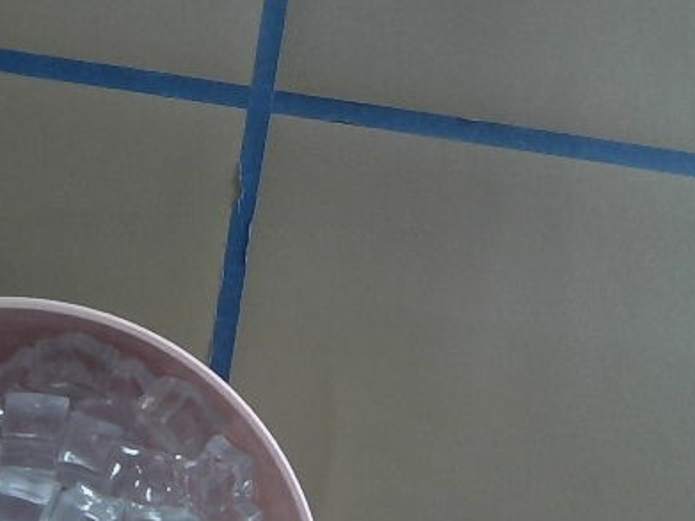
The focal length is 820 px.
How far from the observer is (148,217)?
1.152 ft

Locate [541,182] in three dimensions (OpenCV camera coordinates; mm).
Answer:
(84, -34, 367)

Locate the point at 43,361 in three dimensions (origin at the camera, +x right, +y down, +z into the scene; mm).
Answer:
(-113, 38, 297)

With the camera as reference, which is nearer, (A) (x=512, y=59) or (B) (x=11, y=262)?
(B) (x=11, y=262)

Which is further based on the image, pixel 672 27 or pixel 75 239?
pixel 672 27

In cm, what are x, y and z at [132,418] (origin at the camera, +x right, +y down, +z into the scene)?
(-8.0, 5.9, 29.8)

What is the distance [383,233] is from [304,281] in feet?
0.131

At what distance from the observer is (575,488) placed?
362mm

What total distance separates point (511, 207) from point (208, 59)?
14.6cm

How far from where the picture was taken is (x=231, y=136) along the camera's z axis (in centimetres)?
35.6

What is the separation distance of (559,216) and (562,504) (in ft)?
0.412

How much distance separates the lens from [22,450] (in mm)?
291

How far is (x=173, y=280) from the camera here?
351mm

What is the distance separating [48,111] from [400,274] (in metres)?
0.168

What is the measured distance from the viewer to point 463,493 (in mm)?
357

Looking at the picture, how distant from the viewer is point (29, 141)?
1.143 ft

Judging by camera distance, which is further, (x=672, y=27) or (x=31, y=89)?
(x=672, y=27)

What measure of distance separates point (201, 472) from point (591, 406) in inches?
6.80

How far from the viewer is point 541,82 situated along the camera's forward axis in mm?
369

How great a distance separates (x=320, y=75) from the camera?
0.361 meters

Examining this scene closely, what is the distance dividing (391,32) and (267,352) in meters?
0.150
